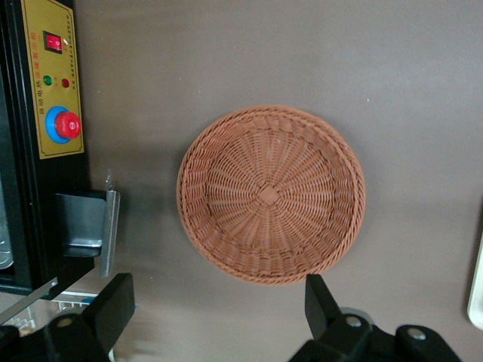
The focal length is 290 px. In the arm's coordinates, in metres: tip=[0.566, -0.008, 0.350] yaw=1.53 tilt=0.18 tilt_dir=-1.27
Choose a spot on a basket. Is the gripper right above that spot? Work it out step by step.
Basket: pixel (272, 191)
Where the gripper would land: (268, 171)
Offset right in the picture ≈ 0.007 m
Offset up in the picture ≈ -0.034 m
Picture right, in the arm's axes = (cos(yaw), sin(yaw)) = (cos(1.53), sin(1.53)) = (0.041, 0.999)
Picture up, in the arm's axes = (-sin(yaw), cos(yaw)) = (-0.999, 0.041)
Move = offset right * picture right + offset up * picture up = 0.007 * (0.041, 0.999) + (-0.034) * (-0.999, 0.041) = (0.034, 0.006) m
New position = tip + move = (0.566, -0.008) + (0.034, 0.006) = (0.600, -0.002) m
Length of the move = sqrt(0.034^2 + 0.006^2) = 0.035 m
Lined up (within 0.02 m)? 0.035 >= 0.02, so no
